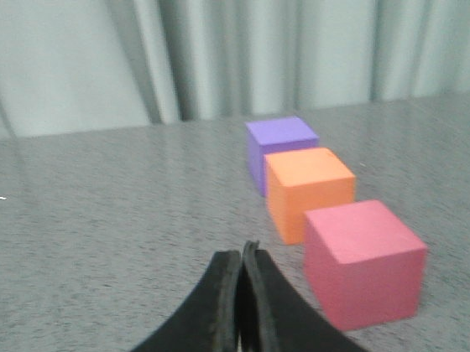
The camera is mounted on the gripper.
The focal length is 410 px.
**Question:** how wide the pink foam cube @ (x=365, y=260) is in centimeters?
**Answer:** About 9.0 centimetres.

**Question:** Which one is more in the foreground, the pink foam cube @ (x=365, y=260) or the purple foam cube @ (x=283, y=134)?
**Answer:** The pink foam cube.

